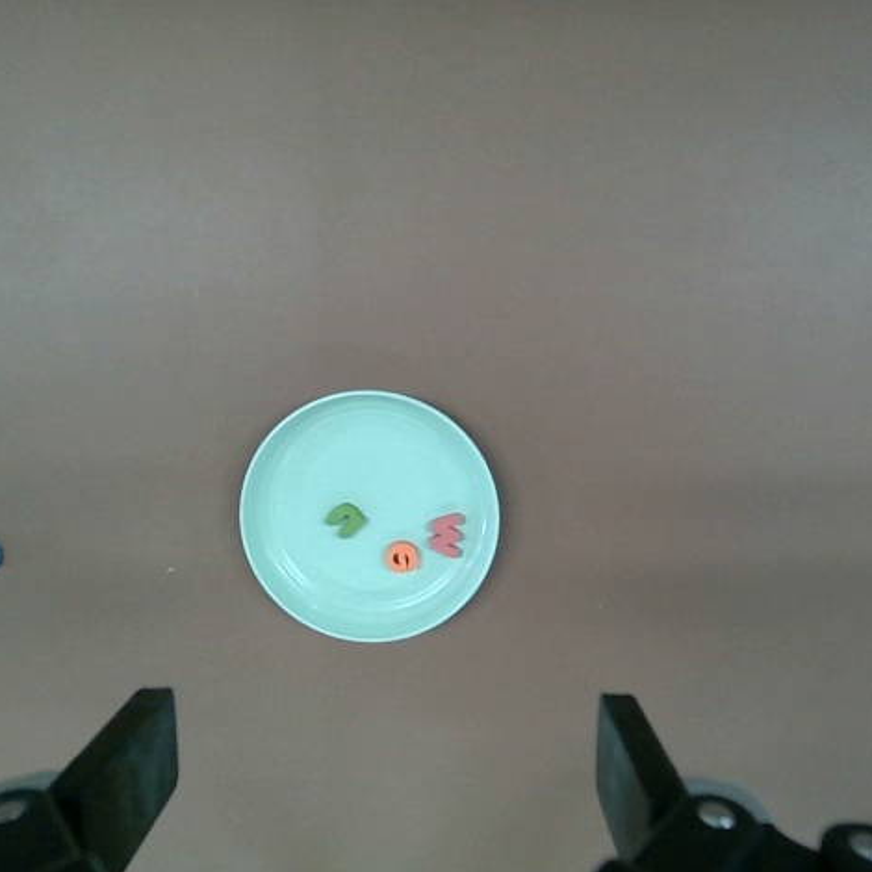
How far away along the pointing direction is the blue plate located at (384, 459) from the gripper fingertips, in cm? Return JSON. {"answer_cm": 39.9}
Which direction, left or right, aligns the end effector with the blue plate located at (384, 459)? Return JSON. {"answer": "left"}
